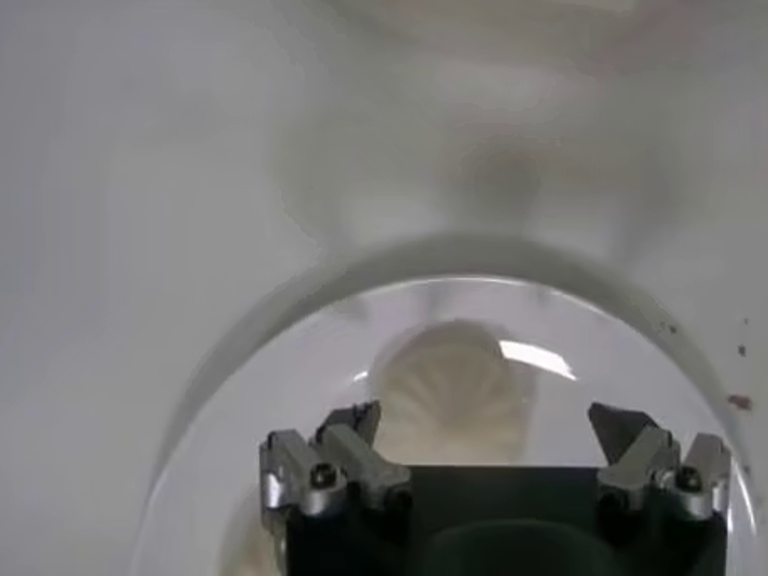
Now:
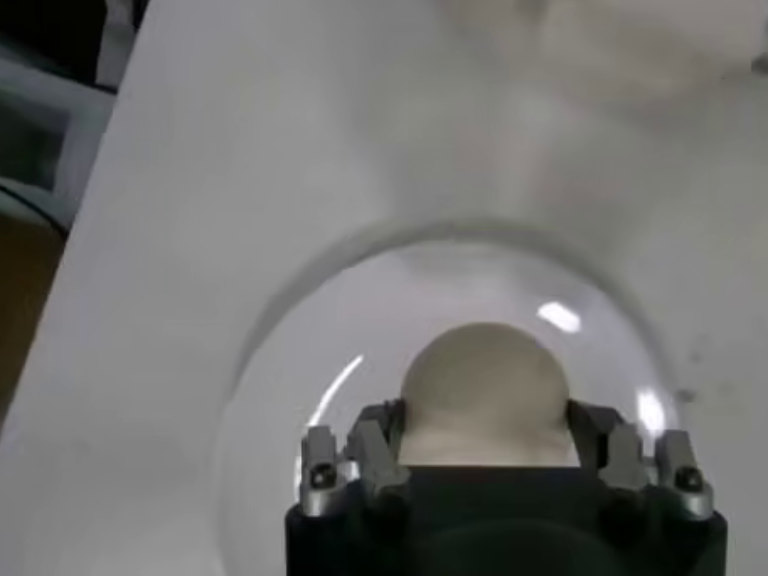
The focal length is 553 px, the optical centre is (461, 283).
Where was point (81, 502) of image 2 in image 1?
out of view
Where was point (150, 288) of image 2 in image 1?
[11, 438]
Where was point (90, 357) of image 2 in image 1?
out of view
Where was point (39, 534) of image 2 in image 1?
out of view
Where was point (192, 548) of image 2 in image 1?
out of view
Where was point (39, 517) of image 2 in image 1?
out of view
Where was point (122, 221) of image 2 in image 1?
out of view
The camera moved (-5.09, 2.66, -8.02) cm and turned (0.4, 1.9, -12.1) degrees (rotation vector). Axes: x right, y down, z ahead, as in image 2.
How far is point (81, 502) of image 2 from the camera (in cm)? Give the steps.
Match in image 1: out of view, so can't triangulate
Estimated depth ~ 33.8 cm
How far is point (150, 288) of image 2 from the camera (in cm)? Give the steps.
Match in image 1: (11, 438)
Lens distortion: small
With the camera's turn undone = (11, 438) rotated by (-0.4, -1.9, 12.1) degrees = (-45, 344)
Parallax in x = -45 - 150 = -195 px
Pixels from centre = -45 - 461 = -506 px
Depth = (focal length * move right - pixels from centre * move ahead) / parallax = (553 * (-5.09) - (-506) * (-8.02)) / (-195) = (-2814.77 - 4058.12) / (-195) = -6872.89 / (-195) = 35.2 cm
